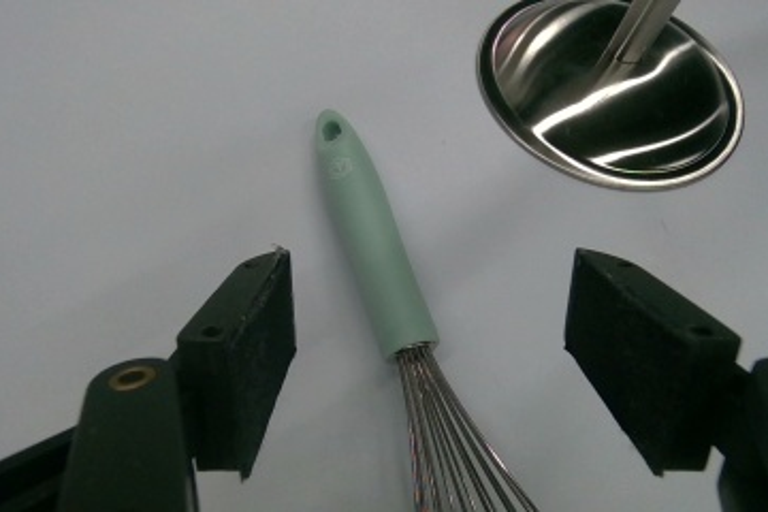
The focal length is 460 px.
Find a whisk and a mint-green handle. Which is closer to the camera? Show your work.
Whisk: at (461, 476), depth ≈ 16.1 cm
Mint-green handle: at (353, 184), depth ≈ 19.5 cm
Comparison: 16.1 < 19.5
Answer: whisk
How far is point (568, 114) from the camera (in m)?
0.242
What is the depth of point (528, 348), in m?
0.192
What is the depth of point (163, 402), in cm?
6.1
